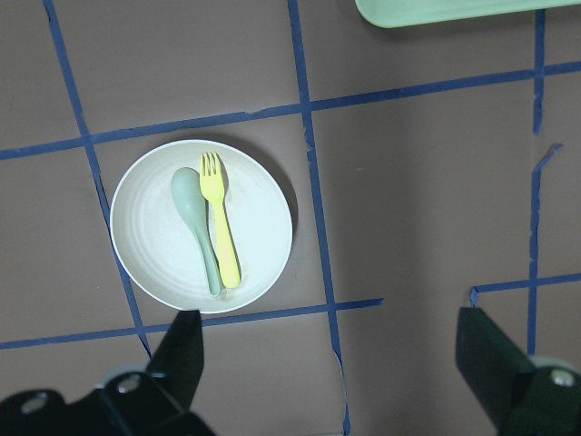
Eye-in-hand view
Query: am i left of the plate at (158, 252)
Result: No.
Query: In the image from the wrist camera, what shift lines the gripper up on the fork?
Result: 108 millimeters to the left and 8 millimeters up to line up with the fork.
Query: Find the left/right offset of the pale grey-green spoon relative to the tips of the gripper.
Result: Something like 135 millimeters to the left.
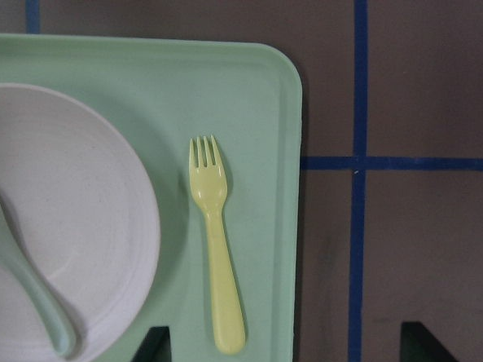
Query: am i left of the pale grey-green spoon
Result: No.
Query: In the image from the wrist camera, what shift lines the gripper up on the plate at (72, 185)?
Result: 145 millimeters to the left and 54 millimeters up to line up with the plate at (72, 185).
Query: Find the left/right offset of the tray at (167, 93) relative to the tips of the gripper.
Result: Something like 77 millimeters to the left.
